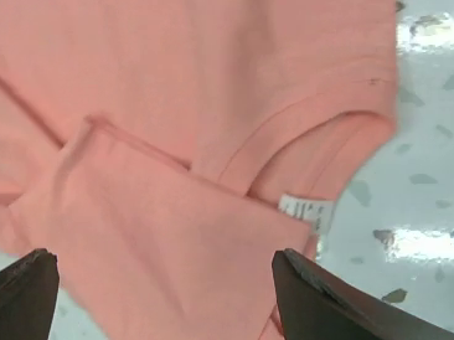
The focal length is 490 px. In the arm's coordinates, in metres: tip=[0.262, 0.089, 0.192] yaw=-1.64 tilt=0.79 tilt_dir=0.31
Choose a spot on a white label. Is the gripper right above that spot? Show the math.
White label: at (303, 210)
Spot straight below the gripper: (264, 187)
Gap right in the picture ≈ 0.025 m
Gap up in the picture ≈ -0.013 m
Picture right, in the arm's axes = (cos(yaw), sin(yaw)) = (cos(-1.64), sin(-1.64)) = (-0.069, -0.998)
Picture up, in the arm's axes = (-sin(yaw), cos(yaw)) = (0.998, -0.069)
Move = gap right * picture right + gap up * picture up = 0.025 * (-0.069, -0.998) + (-0.013) * (0.998, -0.069) = (-0.015, -0.024) m
Target = tip + move = (0.262, 0.089) + (-0.015, -0.024) = (0.247, 0.065) m
Distance to move = sqrt((-0.015)^2 + (-0.024)^2) = 0.028 m
Lined up (within 0.02 m)? 0.028 >= 0.02, so no
